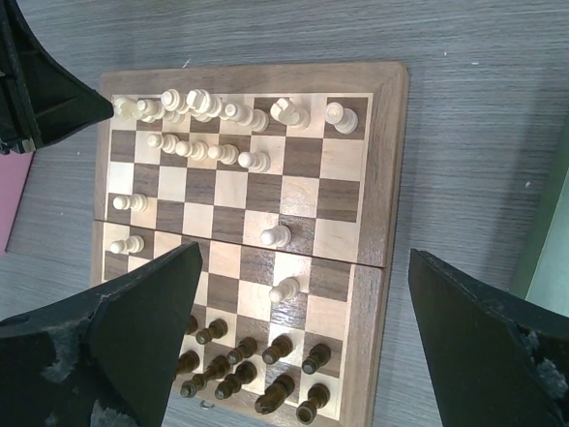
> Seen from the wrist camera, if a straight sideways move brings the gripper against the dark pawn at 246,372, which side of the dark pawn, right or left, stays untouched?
Left
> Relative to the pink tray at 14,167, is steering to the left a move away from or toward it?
Toward
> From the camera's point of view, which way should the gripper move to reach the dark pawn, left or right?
Left
